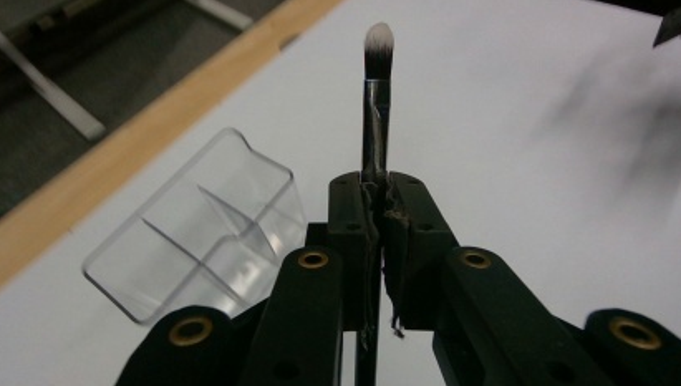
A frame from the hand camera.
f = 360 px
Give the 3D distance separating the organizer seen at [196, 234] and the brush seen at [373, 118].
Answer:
approx. 221 mm
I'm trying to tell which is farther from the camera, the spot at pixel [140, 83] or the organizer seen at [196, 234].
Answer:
the spot at pixel [140, 83]
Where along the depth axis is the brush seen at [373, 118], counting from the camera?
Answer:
approx. 95 mm
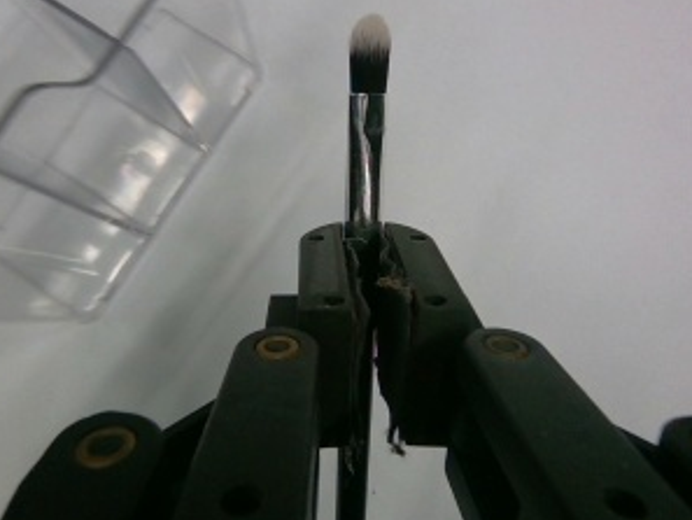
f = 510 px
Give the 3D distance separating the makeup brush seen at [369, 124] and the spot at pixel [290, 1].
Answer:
approx. 141 mm
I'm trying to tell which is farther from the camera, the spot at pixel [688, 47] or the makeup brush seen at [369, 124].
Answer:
the spot at pixel [688, 47]
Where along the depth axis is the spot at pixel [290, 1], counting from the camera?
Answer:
approx. 210 mm
